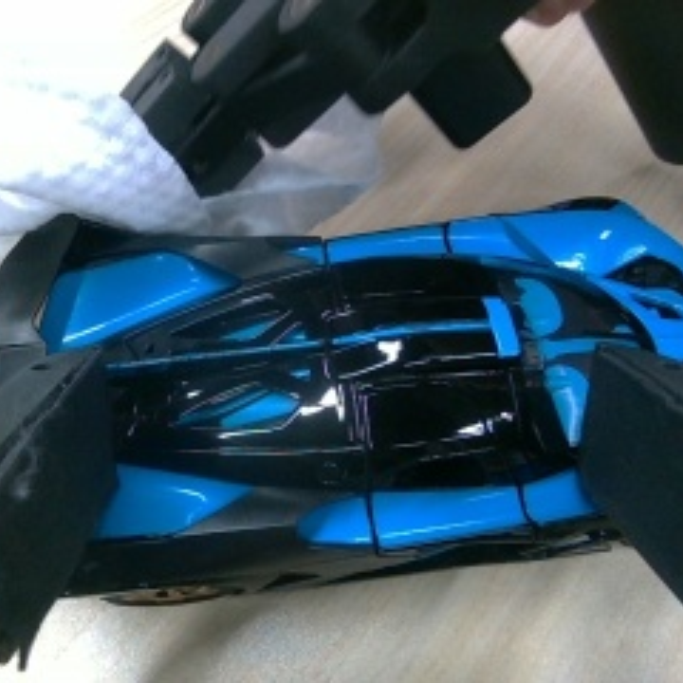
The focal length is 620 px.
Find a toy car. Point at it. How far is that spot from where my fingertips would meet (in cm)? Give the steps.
Where the fingertips would meet: at (340, 382), depth ≈ 11.4 cm
Toy car: at (351, 374), depth ≈ 10.0 cm
Forward = object depth − fingertip depth = 10.0 − 11.4 = -1.4 cm
Right of the fingertips ≈ 0.1 cm
Down from the fingertips ≈ -0.2 cm
Straight-line distance = √(forward² + right² + down²) = √((-1.4)² + 0.1² + (-0.2)²) = 1.4 cm
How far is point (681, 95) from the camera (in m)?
0.135
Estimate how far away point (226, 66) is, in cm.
10.0
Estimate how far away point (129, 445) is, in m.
0.102
